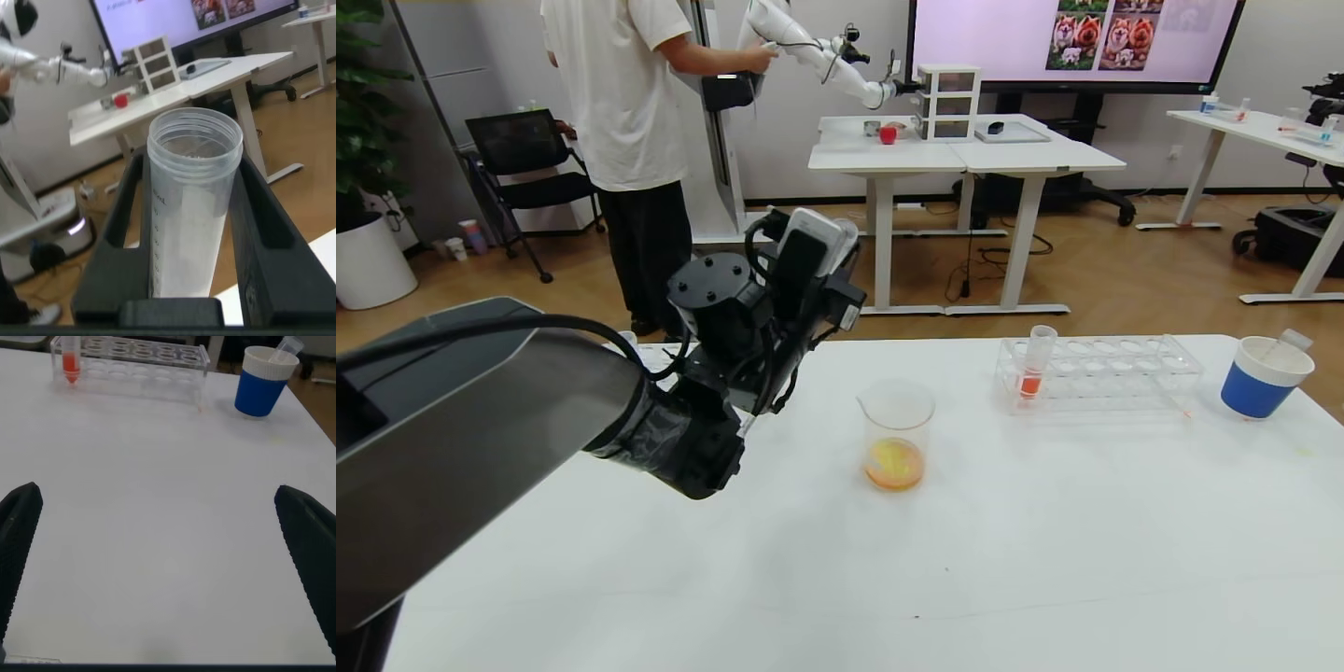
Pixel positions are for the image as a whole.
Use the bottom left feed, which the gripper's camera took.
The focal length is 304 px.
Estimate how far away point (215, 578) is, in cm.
26.9
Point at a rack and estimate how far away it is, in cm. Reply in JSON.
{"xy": [130, 355], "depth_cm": 47.5}
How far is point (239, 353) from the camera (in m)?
2.87
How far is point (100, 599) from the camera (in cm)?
24.4
